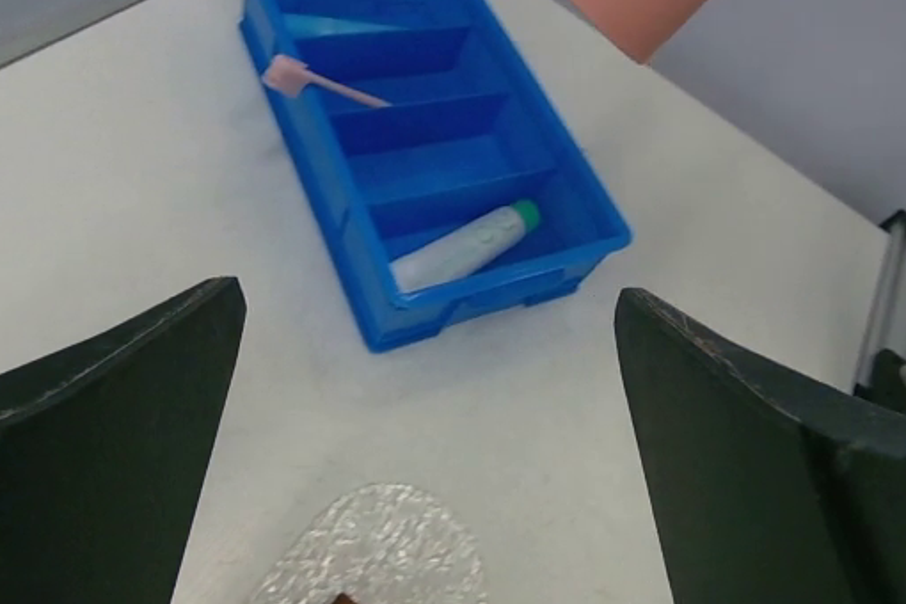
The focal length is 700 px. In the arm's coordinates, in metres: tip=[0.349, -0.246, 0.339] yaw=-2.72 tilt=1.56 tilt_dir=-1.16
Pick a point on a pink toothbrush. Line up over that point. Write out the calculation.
Pink toothbrush: pixel (285, 73)
Spot straight below the gripper: (269, 584)
Gap right in the image ≈ -0.050 m, after correcting for the viewing angle (in raw pixels, the point is right of the landing spot)
Gap up in the image ≈ 0.291 m
Image right, in the arm's axes = (cos(yaw), sin(yaw)) = (cos(-2.72), sin(-2.72)) = (-0.912, -0.409)
Image up, in the arm's axes = (-sin(yaw), cos(yaw)) = (0.409, -0.912)
Move = gap right × image right + gap up × image up = -0.050 × (-0.912, -0.409) + 0.291 × (0.409, -0.912) = (0.165, -0.245) m
Goal = tip + move = (0.349, -0.246) + (0.165, -0.245) = (0.514, -0.491) m
Distance to move = √(0.165² + (-0.245)²) = 0.295 m
Lined up before moving (within 0.02 m)? 0.295 ≥ 0.02, so no
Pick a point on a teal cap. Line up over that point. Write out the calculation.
Teal cap: pixel (530, 212)
Spot straight below the gripper: (269, 584)
Gap right in the image ≈ 0.156 m
Gap up in the image ≈ 0.274 m
Image right, in the arm's axes = (cos(yaw), sin(yaw)) = (cos(-2.72), sin(-2.72)) = (-0.912, -0.409)
Image up, in the arm's axes = (-sin(yaw), cos(yaw)) = (0.409, -0.912)
Move = gap right × image right + gap up × image up = 0.156 × (-0.912, -0.409) + 0.274 × (0.409, -0.912) = (-0.030, -0.314) m
Goal = tip + move = (0.349, -0.246) + (-0.030, -0.314) = (0.319, -0.560) m
Distance to move = √((-0.030)² + (-0.314)²) = 0.315 m
Lined up before moving (within 0.02 m)? 0.315 ≥ 0.02, so no
